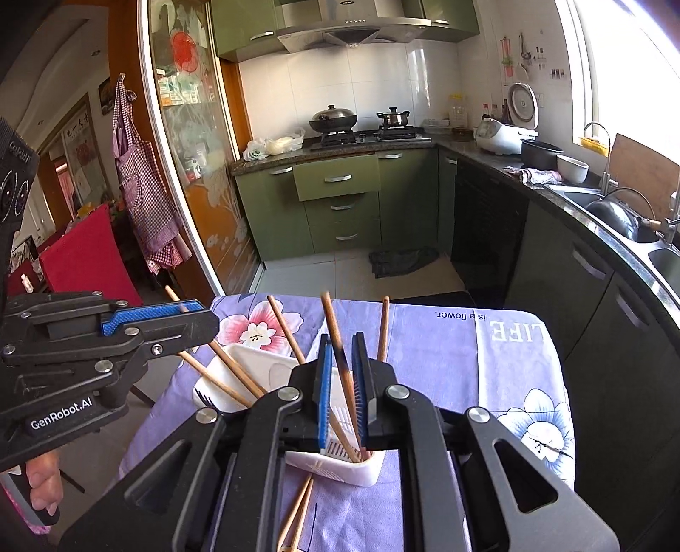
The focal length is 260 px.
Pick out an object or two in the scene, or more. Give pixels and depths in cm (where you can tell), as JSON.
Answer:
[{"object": "red chair", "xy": [89, 254]}, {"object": "dark-tipped chopstick", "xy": [337, 339]}, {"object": "white utensil basket", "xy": [255, 365], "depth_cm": 19.8}]

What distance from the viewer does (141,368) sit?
72 millimetres

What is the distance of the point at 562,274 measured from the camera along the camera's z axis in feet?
1.738

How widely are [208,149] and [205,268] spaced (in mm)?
680

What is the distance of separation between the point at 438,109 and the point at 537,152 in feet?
4.055

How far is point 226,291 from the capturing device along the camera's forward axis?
52.77 inches

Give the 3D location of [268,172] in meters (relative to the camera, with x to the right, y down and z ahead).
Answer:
(-0.415, -0.646, 1.433)

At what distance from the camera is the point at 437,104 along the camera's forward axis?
5.285 ft

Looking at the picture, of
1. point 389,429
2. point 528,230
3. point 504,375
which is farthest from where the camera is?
point 528,230

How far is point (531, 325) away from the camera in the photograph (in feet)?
1.109

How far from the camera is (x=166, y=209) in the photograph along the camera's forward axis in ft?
3.149

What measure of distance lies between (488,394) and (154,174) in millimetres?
1323

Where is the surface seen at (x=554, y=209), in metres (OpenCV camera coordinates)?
(0.601, -0.197, 0.521)

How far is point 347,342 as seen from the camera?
382mm

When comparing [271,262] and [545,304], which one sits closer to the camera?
[545,304]

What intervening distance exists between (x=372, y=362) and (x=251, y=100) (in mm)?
2154

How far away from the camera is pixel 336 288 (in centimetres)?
163.7

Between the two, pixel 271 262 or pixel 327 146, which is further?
pixel 271 262
